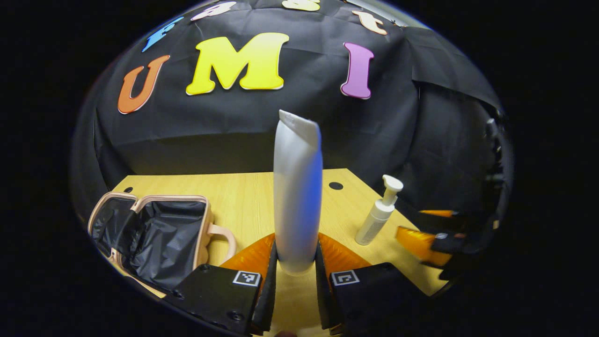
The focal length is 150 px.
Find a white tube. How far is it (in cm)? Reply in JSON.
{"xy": [298, 153], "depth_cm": 7.6}
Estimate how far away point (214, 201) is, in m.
0.36
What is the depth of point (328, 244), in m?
0.11
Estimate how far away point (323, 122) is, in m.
0.50
